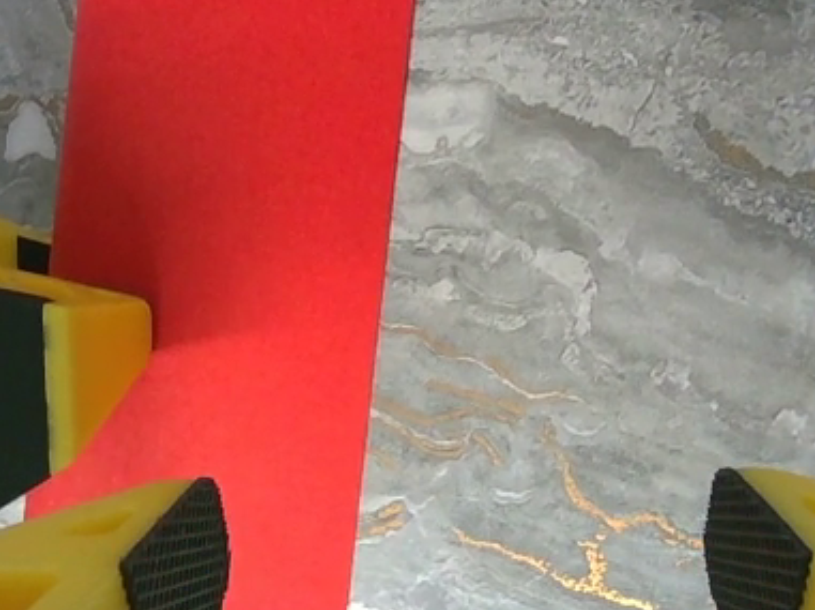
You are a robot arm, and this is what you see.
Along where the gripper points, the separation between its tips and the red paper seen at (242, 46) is 5.1 inches.
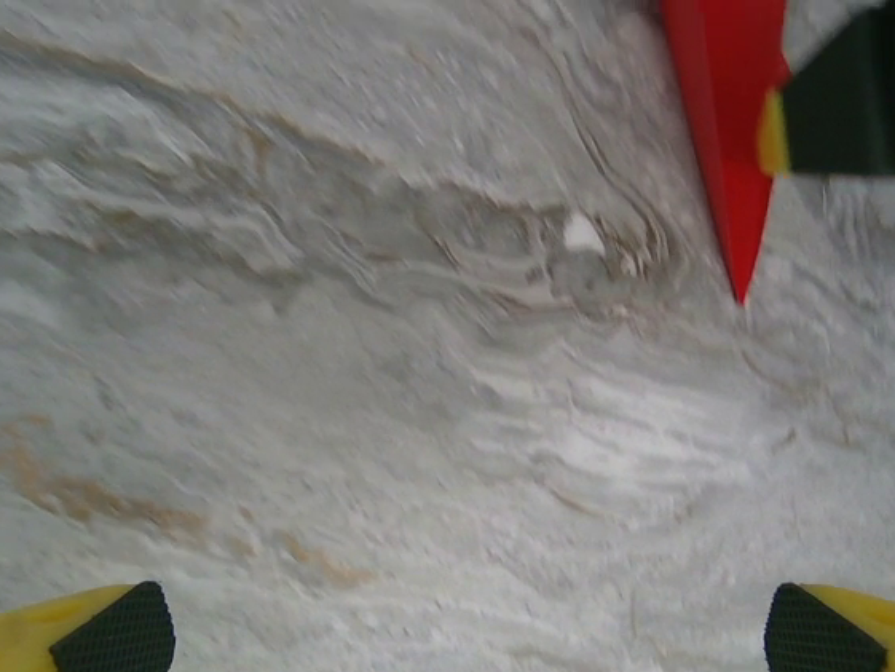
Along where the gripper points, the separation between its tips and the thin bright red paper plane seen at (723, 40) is 10.7 inches.
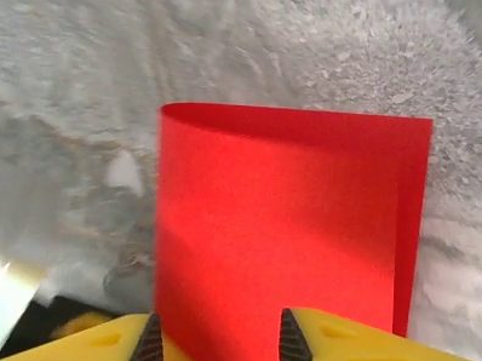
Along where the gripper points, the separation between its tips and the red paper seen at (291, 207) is 1.8 inches.
